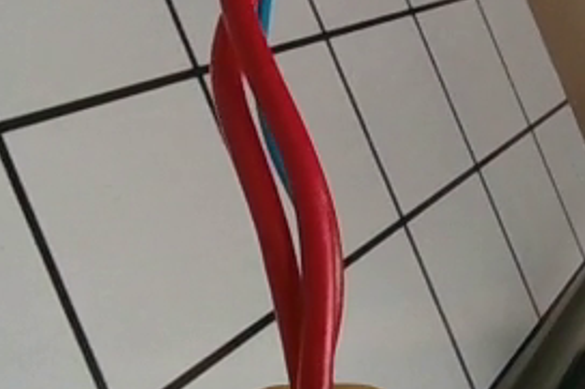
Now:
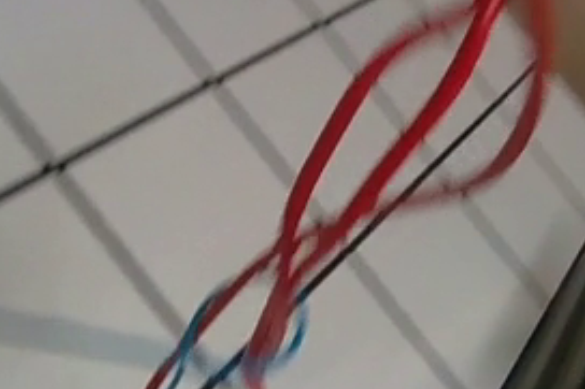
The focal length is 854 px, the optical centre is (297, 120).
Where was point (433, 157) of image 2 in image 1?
[479, 158]
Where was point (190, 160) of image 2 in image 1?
[298, 99]
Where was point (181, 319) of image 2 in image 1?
hidden
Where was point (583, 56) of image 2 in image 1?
out of view
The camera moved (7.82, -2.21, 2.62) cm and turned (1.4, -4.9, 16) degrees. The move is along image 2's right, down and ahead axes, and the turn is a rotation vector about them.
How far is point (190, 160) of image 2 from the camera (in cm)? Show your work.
In image 1: (298, 99)
Lens distortion: small
Corrected for the turn = (298, 99) rotated by (-1.4, 4.9, -16) degrees = (367, 110)
Disparity in x = 367 - 190 = 177 px
Pixels from centre = 367 - 297 = 70 px
Depth = (focal length · move right - pixels from centre · move ahead) / disparity = (854 · 7.82 - 70 · 2.62) / 177 = (6678.28 - 183.4) / 177 = 6494.88 / 177 = 36.7 cm
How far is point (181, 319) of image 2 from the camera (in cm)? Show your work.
In image 1: hidden, so can't triangulate
Depth ≈ 32.0 cm
